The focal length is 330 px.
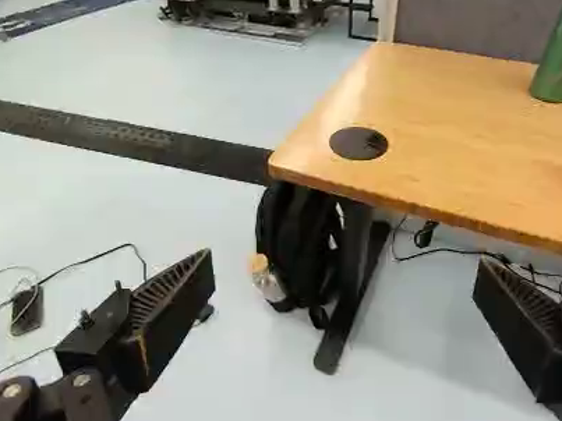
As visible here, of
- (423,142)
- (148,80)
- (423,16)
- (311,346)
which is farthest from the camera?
(148,80)

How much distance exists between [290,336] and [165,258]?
0.561 meters

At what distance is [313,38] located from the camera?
115.85 inches

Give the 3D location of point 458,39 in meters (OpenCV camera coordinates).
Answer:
(0.455, -0.446, 0.763)

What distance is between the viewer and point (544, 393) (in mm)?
107

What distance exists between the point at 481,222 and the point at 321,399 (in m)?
0.721

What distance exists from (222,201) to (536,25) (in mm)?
1250

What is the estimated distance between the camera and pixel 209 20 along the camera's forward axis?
3243mm

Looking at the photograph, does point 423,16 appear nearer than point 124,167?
Yes

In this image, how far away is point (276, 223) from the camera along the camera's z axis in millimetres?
897

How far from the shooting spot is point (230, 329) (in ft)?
3.538

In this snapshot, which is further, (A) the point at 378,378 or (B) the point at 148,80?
(B) the point at 148,80

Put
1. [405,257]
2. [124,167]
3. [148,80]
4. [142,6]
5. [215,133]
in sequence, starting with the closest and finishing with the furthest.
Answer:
1. [405,257]
2. [124,167]
3. [215,133]
4. [148,80]
5. [142,6]

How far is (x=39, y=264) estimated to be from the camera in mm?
1354

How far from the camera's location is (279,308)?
1.075m

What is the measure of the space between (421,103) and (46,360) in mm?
1225

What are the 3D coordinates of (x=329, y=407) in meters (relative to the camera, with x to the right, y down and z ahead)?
(0.130, 0.510, 0.883)

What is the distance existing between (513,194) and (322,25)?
132.46 inches

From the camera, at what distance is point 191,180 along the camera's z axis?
63.53 inches

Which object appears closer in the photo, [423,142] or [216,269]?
[423,142]

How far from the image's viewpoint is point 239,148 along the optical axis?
176.9 cm

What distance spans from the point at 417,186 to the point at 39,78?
298.2 centimetres

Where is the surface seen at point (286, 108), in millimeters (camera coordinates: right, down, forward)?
(37, -644, 2048)
